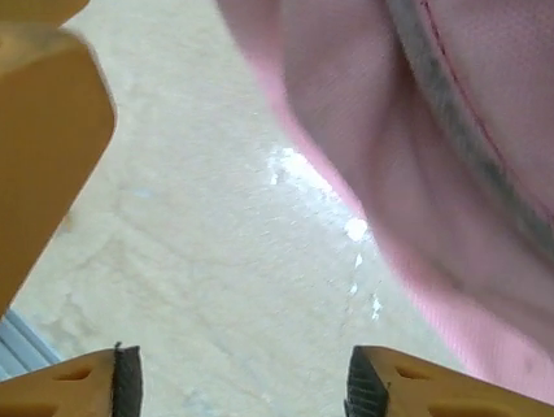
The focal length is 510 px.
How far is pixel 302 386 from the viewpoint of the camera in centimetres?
18.6

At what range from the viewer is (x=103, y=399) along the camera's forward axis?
80mm

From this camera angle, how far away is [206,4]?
15.7cm

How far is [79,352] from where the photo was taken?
11.08 inches

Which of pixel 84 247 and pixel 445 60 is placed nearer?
pixel 445 60

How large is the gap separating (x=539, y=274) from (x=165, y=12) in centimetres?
13.8

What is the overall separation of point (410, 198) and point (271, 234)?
83 millimetres

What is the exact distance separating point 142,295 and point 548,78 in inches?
7.55

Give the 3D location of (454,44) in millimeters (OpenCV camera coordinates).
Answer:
(26, -24, 77)

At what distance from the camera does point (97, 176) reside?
8.64 inches

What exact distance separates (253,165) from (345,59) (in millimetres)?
84

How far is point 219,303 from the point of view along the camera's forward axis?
198mm

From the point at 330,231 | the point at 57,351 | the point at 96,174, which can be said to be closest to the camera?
the point at 330,231

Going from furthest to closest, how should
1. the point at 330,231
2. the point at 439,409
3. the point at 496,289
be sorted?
the point at 330,231 > the point at 496,289 > the point at 439,409

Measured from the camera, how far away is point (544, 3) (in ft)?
0.232

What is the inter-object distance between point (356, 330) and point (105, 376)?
0.099 meters

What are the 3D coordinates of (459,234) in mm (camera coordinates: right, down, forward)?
(32, 4, 92)

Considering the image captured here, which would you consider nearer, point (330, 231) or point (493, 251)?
point (493, 251)

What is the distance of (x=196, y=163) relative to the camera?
0.182 metres

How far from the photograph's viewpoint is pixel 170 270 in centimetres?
21.0

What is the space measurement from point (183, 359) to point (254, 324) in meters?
0.053

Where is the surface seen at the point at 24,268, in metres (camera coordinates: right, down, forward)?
(-0.030, 0.007, 0.058)
